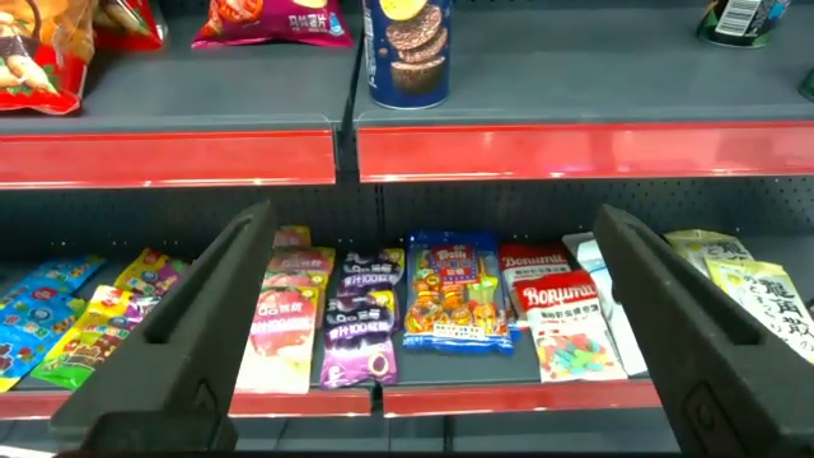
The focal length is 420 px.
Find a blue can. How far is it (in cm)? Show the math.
Location: (407, 51)
Endpoints: (366, 54), (449, 54)
Size in the image = 449 − 366 = 83 px
True size ≈ 6.1 cm
Depth = focal length × true size ÷ size in the image = 420 × 6.1 ÷ 83 = 30.9 cm
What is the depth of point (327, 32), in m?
0.431
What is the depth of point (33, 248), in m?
0.817
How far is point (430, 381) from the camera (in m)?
0.592
